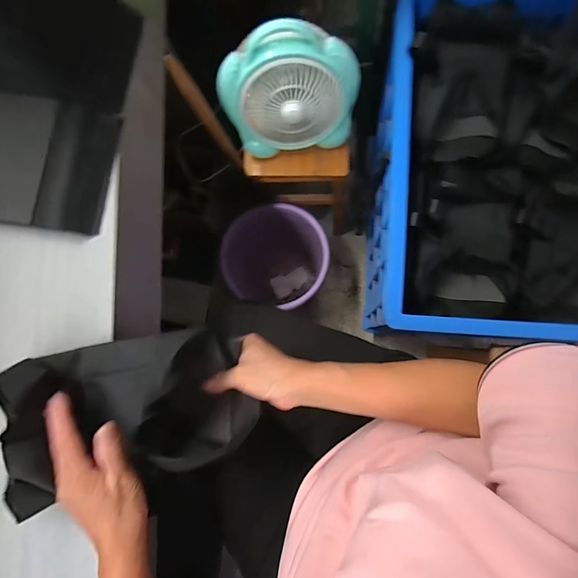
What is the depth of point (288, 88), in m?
0.600
